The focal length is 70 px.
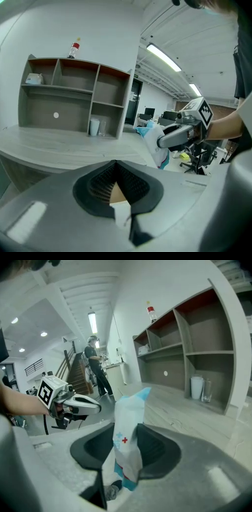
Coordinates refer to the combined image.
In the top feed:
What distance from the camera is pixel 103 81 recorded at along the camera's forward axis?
579 mm

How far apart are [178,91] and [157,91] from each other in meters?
1.23

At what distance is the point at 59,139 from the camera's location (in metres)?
0.36

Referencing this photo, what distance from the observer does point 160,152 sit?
0.18 m

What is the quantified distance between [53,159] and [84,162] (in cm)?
14.1

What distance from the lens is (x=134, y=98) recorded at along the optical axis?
3.69 meters

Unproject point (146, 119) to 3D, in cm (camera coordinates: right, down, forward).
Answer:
(92.8, -29.2, 326.2)

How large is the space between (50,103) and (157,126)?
0.78 m

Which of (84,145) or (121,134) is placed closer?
(84,145)

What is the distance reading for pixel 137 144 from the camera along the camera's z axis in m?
2.37

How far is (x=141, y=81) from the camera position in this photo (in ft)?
11.76

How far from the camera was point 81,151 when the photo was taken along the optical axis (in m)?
0.34

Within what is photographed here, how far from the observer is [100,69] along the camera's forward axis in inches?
19.03

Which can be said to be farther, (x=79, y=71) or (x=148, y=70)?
(x=148, y=70)

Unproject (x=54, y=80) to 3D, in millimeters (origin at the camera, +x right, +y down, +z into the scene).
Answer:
(-493, -332, 332)

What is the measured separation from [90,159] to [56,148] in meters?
0.20

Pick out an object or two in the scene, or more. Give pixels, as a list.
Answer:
- red-capped bottle (73, 49)

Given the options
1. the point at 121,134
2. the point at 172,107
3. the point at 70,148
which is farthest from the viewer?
the point at 172,107
